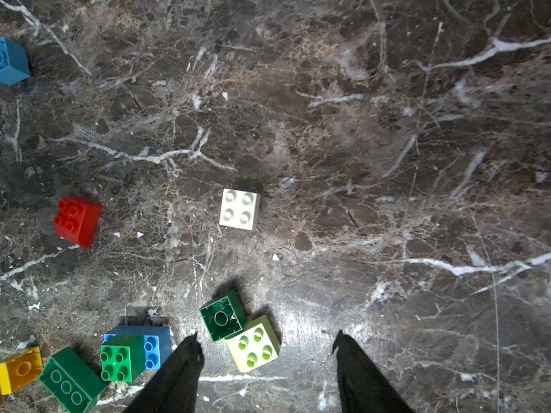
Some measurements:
Query: Does the light green brick located at (253, 347) sit sideways between the blue brick located at (5, 56) and the image's right edge?
Result: Yes.
Query: Moving leftward in the image from the blue brick located at (5, 56), is the gripper heading away from or toward the light green brick located at (253, 347)?
Result: Away from.
Query: Sweeping a ruler's edge top-to-bottom across the picture, which object does it meet first, the blue brick located at (5, 56) or the light green brick located at (253, 347)?
Result: The blue brick.
